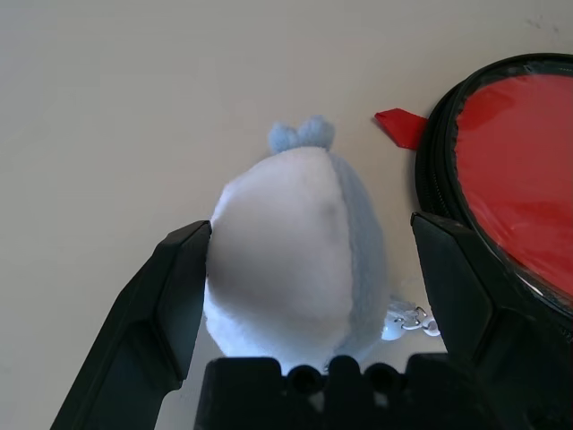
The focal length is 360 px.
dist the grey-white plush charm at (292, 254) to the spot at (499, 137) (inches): 6.0
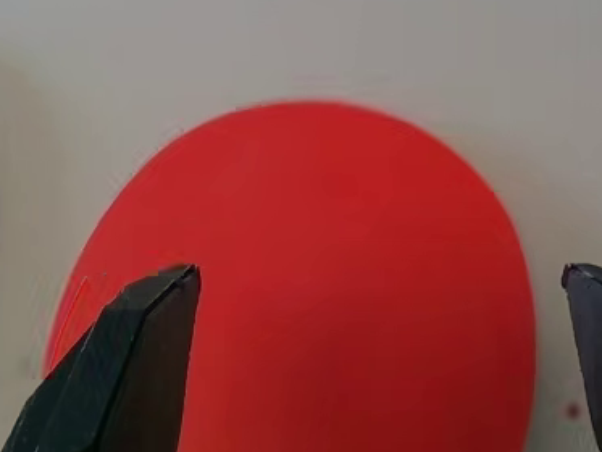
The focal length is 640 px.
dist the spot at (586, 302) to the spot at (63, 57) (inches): 9.1
